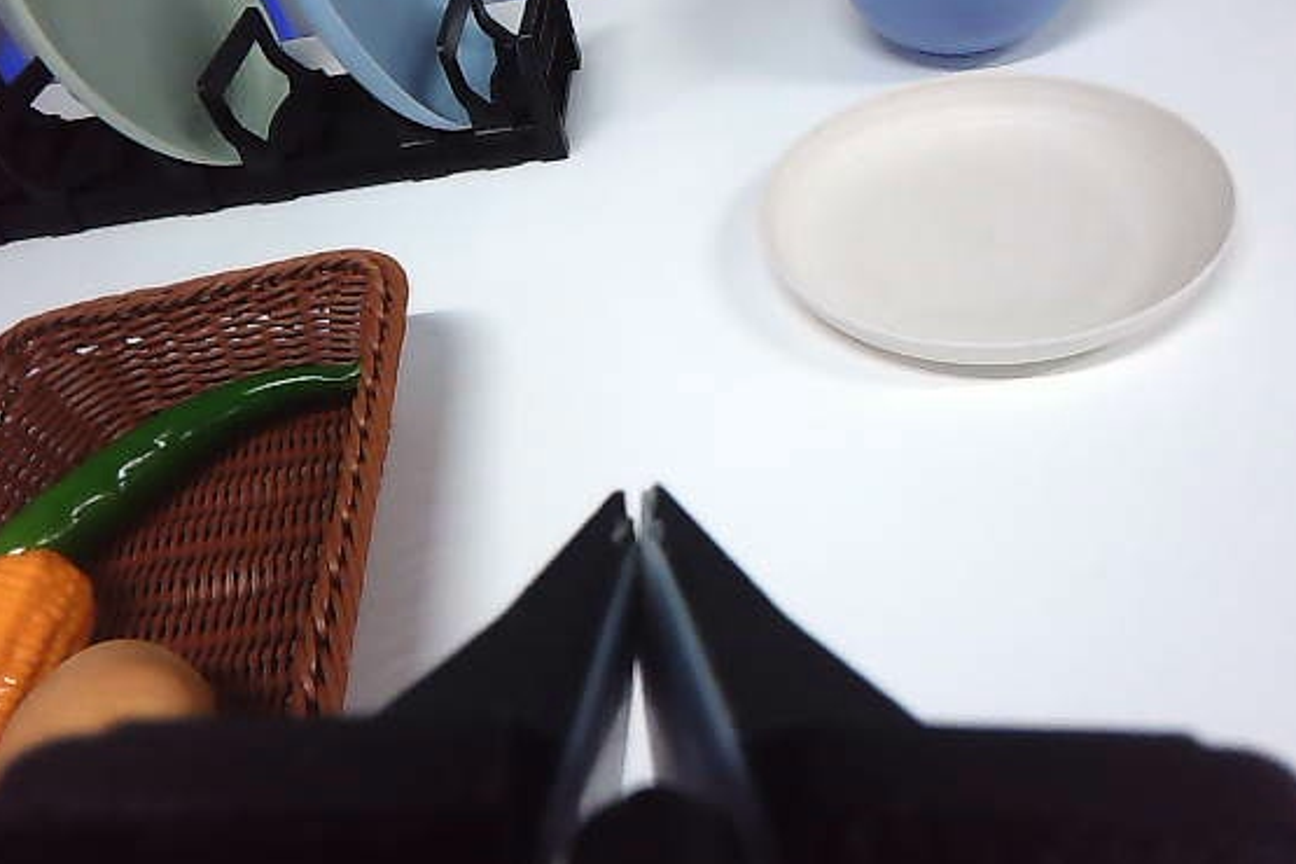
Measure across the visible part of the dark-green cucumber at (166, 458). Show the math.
Physical size: about 3.0 cm
Opposite edges: (142, 421), (181, 482)
Size in the image = sqrt((181 - 142)^2 + (482 - 421)^2) = 72 px
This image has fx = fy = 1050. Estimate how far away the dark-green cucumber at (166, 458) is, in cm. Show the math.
Distance = focal length * physical size / size in the image = 1050 * 3.0 / 72 = 43.8 cm
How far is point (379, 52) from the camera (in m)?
0.59
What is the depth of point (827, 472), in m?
0.41
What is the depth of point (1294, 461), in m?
0.37
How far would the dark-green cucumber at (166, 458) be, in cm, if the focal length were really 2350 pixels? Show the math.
Distance = focal length * physical size / size in the image = 2350 * 3.0 / 72 = 97.9 cm
